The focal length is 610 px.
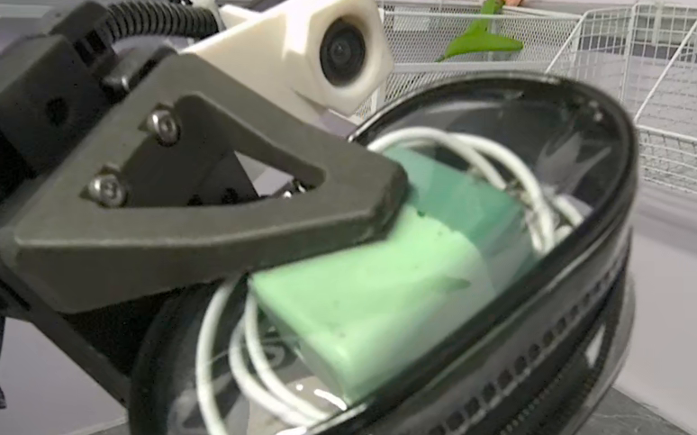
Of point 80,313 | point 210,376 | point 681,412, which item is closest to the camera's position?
point 210,376

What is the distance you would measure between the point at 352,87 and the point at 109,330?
101mm

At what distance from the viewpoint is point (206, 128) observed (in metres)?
0.145

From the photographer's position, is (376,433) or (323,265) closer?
(376,433)

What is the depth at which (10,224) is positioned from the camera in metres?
0.122

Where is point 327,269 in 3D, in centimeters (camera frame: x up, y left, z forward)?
(-0.9, 0.4, 11.1)

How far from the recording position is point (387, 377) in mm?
90

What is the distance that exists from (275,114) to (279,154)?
0.038ft

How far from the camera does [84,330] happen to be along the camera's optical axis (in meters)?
0.129

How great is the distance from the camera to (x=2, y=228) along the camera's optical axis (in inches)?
4.85

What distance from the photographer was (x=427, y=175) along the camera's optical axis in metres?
0.120

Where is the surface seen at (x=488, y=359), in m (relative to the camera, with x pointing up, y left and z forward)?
(-0.019, -0.020, 0.082)

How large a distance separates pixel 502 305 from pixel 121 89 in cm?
11.2

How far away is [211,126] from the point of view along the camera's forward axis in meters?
0.144

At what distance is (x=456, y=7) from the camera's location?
0.760 metres

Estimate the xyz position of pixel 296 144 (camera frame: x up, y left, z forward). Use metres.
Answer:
(0.013, 0.010, 0.130)

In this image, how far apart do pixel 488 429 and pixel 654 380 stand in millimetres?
703

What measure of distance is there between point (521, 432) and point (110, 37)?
13.4 centimetres

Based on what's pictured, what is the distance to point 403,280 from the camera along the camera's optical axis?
102mm

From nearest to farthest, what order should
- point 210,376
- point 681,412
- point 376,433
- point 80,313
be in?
point 376,433 < point 210,376 < point 80,313 < point 681,412
